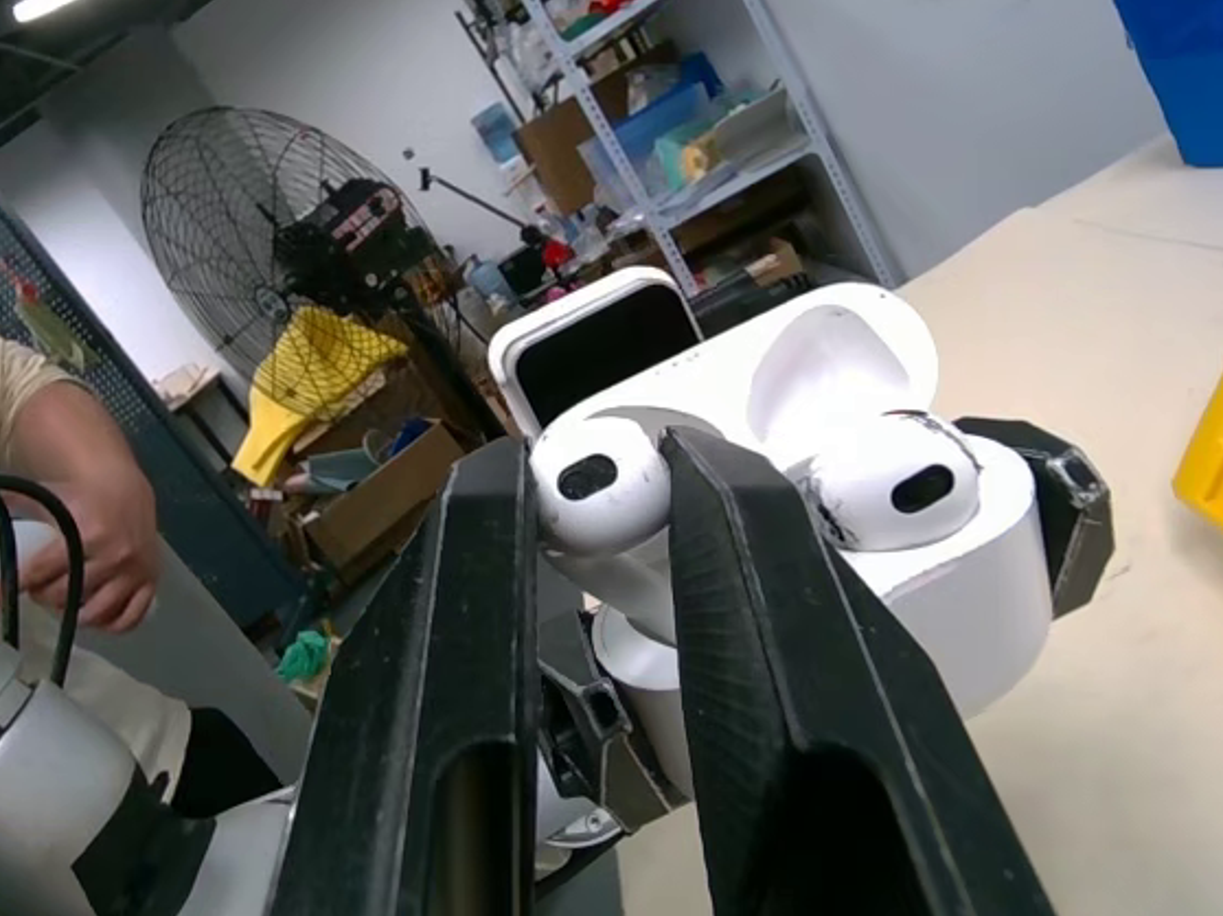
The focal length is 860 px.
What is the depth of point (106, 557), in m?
0.586
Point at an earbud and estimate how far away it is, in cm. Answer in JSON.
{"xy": [895, 483], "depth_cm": 10.6}
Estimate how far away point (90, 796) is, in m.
0.248
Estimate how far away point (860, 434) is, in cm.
11.3
